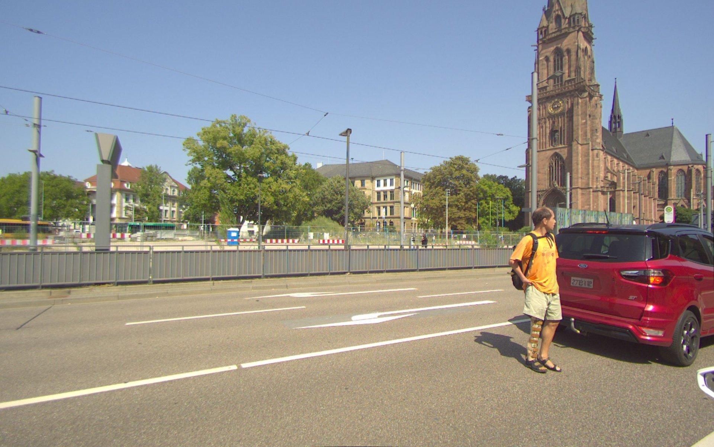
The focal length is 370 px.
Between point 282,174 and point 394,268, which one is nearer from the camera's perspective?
point 394,268

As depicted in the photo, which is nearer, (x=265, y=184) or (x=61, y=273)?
(x=61, y=273)

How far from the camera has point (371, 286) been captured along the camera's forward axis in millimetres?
10184

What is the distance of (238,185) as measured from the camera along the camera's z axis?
57.9 metres

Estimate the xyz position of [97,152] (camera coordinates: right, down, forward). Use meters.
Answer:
(-6.36, -1.72, 8.89)

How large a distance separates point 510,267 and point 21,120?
2082 centimetres

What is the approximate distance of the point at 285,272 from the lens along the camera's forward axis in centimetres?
1129

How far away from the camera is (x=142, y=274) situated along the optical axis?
30.1 ft

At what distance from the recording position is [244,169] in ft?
201

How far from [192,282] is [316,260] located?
3.61 m

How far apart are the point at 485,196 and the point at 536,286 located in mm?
77775

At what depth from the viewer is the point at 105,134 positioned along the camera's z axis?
8.95 metres

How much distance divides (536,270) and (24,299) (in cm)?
959

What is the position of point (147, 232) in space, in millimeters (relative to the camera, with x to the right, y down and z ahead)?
(-36948, 1077, 63573)

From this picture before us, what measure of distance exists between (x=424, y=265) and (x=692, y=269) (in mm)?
9765

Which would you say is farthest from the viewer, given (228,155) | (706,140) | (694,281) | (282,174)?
(282,174)

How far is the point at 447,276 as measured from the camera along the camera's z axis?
13.3 m

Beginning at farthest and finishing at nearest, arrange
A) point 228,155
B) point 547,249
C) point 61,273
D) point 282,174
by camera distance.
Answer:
1. point 282,174
2. point 228,155
3. point 61,273
4. point 547,249

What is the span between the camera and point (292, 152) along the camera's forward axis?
72.4 meters

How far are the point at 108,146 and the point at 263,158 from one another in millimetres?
55942

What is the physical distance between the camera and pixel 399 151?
26.1 metres

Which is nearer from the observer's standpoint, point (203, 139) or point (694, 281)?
point (694, 281)

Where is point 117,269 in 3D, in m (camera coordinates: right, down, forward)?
(-5.89, 1.01, 8.90)
